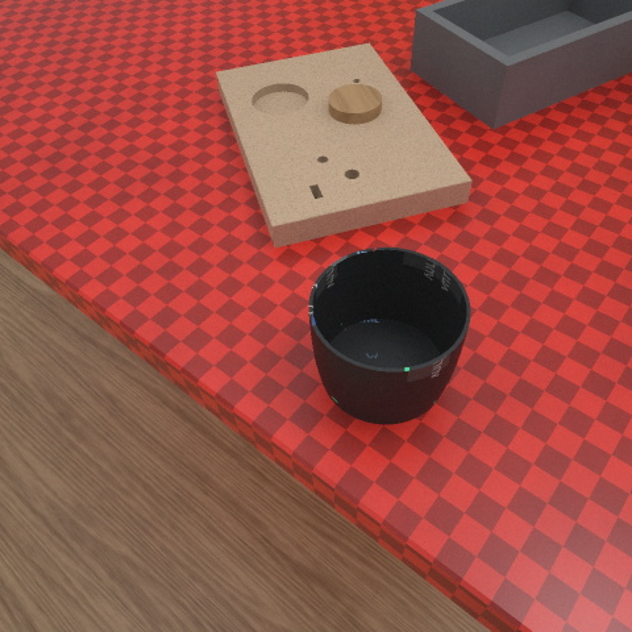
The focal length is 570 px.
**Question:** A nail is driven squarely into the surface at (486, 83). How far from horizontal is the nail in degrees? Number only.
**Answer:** 0

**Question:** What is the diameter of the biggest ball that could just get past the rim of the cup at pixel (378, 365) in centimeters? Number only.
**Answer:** 6.7

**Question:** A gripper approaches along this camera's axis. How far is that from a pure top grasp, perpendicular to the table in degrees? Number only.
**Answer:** 38

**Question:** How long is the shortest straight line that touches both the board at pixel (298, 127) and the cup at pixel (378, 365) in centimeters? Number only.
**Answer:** 6.8

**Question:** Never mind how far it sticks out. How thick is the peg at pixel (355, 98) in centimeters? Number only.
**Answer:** 3.8

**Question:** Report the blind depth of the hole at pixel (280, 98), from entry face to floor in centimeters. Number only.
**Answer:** 0.7

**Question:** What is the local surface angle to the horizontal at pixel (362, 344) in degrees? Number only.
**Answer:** 0

